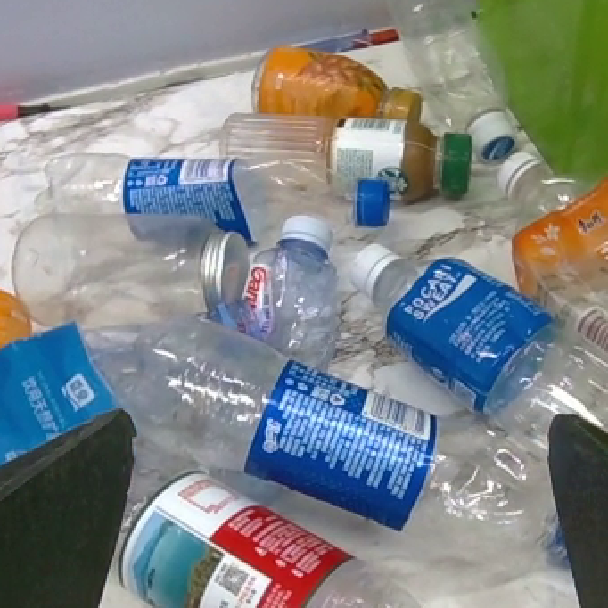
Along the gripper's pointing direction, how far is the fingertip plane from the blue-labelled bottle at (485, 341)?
Around 14 centimeters.
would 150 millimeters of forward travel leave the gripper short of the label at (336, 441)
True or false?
False.
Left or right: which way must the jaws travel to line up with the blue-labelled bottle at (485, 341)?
Right.
